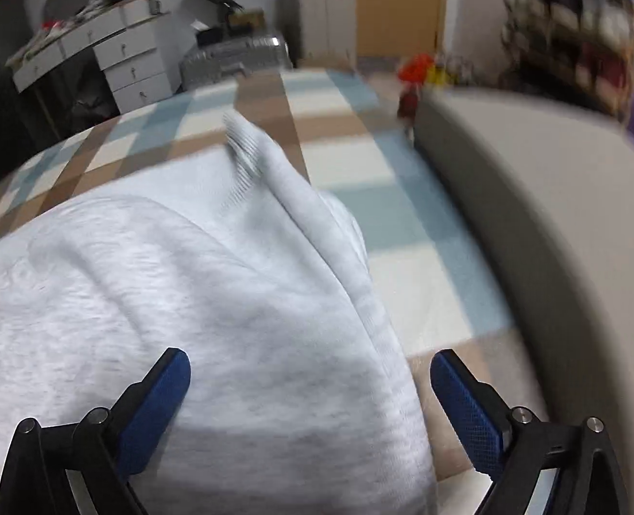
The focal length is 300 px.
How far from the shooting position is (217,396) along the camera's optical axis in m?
0.09

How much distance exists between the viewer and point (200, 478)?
74mm

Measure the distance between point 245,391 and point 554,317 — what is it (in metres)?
0.14

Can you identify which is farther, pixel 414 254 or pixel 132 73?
pixel 132 73

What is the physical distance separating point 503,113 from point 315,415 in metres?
0.23

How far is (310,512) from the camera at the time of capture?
0.07m

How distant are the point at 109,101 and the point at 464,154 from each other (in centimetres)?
173.0

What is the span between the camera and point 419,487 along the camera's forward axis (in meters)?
0.07

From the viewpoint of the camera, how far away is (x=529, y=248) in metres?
0.13

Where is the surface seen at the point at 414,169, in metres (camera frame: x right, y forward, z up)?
(0.071, 0.204, 0.064)

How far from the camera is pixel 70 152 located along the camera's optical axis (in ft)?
0.96

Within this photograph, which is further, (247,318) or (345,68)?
(345,68)

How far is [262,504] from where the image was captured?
2.79 inches

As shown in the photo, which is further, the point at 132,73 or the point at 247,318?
the point at 132,73

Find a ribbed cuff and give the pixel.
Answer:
[246, 149]

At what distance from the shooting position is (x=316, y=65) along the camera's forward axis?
3.616ft

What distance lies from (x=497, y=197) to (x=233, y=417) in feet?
0.56

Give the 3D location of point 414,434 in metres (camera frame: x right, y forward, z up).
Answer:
(0.033, 0.084, -0.059)
